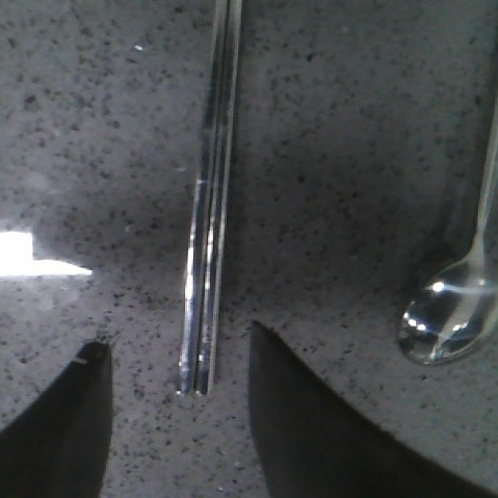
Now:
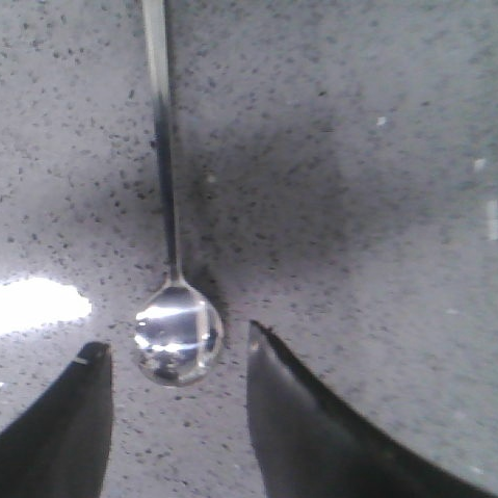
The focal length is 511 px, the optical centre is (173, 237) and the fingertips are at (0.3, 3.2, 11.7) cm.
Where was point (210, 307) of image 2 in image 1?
[490, 292]
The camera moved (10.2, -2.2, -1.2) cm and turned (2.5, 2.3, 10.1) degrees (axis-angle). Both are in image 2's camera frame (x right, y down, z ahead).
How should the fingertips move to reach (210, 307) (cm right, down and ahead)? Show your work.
In image 1: (490, 292)
Lens distortion: small
With the camera's turn undone = (490, 292) rotated by (-2.5, -2.3, -10.1) degrees = (470, 259)
Shift in x = 470 - 210 = 260 px
Pixels from centre = 470 - 173 = 297 px
Depth = (focal length * move right - pixels from centre * move ahead) / shift = (511 * 10.2 - 297 * (-1.2)) / 260 = (5212.2 - (-356.4)) / 260 = 5568.6 / 260 = 21.4 cm
Right of the camera = (x - centre x) * depth / focal length = (210 - 173) * 21.4 / 511 = 1.5 cm
Down from the camera = (y - centre y) * depth / focal length = (307 - 237) * 21.4 / 511 = 2.9 cm
From the fingertips = (right, down, depth) - fingertips = (1.5, 2.9, 21.4) - (0.3, 3.2, 11.7) = (1.2, -0.3, 9.7) cm
Between the fingers? no
